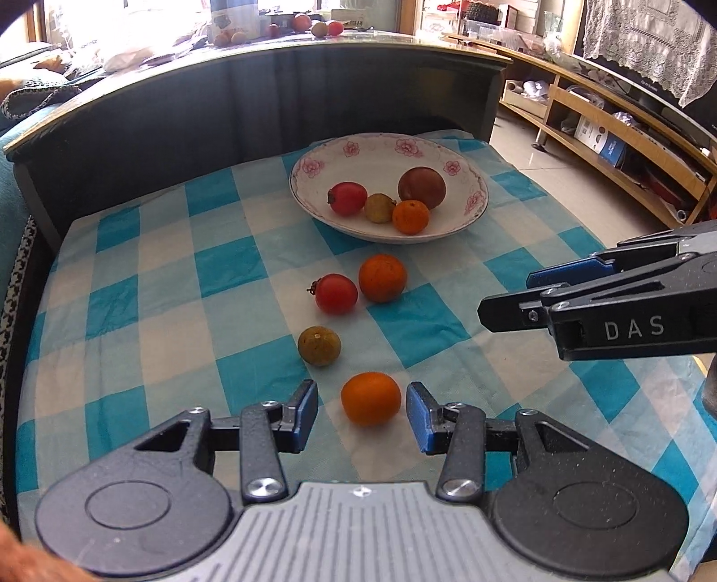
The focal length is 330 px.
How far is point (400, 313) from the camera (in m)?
0.24
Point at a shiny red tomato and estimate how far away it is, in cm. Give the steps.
Location: (336, 293)
Edge pixels: (323, 275), (348, 313)
Span in pixels = √((348 − 323)² + (313 − 275)²) = 45 px
True span ≈ 3.0 cm
Distance = focal length × true span / span in pixels = 330 × 3.0 / 45 = 22.0 cm
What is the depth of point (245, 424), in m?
0.09
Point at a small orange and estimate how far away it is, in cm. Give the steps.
Location: (371, 399)
Edge pixels: (364, 372), (378, 426)
Span in pixels = √((378 − 364)² + (426 − 372)²) = 56 px
True span ≈ 3.1 cm
Distance = focal length × true span / span in pixels = 330 × 3.1 / 56 = 18.3 cm
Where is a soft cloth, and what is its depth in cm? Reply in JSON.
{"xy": [224, 268], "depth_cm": 25.8}
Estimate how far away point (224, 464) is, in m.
0.17
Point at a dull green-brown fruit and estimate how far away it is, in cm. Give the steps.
Location: (319, 346)
Edge pixels: (298, 339), (339, 353)
Span in pixels = √((339 − 298)² + (353 − 339)²) = 43 px
True span ≈ 2.7 cm
Distance = focal length × true span / span in pixels = 330 × 2.7 / 43 = 20.7 cm
